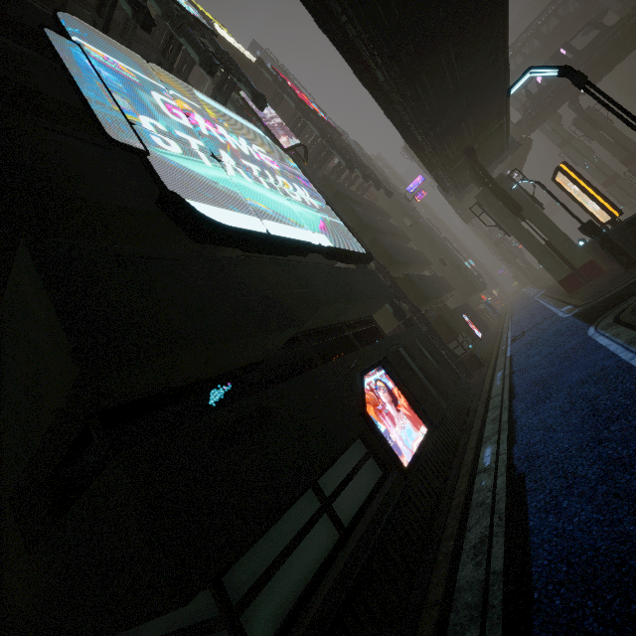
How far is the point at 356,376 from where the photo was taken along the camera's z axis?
7277 millimetres

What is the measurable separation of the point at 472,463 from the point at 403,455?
183 centimetres

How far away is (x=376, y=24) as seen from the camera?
31.2ft

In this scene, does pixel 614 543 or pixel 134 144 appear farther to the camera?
pixel 134 144

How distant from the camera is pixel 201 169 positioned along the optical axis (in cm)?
796

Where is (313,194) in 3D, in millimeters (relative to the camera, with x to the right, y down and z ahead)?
(-198, -5486, 14102)

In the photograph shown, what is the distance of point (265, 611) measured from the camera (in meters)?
3.51

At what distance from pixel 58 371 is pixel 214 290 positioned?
260 cm

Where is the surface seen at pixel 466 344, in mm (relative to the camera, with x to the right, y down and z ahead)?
(8818, 1563, 18875)

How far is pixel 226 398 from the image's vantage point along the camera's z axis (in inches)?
243

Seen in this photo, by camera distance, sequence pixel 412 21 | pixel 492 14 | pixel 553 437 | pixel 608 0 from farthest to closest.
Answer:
1. pixel 608 0
2. pixel 492 14
3. pixel 412 21
4. pixel 553 437

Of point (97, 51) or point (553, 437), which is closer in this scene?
point (553, 437)

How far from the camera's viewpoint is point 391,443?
21.4ft

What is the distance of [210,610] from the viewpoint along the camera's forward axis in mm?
3486

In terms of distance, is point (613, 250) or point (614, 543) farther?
point (613, 250)

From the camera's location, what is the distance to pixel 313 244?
982 cm

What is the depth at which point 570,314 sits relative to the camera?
14852mm

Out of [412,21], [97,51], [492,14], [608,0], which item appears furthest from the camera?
[608,0]

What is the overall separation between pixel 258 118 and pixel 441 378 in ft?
56.6

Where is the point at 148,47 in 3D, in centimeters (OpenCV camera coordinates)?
(-887, -1418, 1666)

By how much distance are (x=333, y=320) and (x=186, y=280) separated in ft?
19.5

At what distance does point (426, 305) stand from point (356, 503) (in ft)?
53.2

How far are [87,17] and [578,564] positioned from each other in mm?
21269
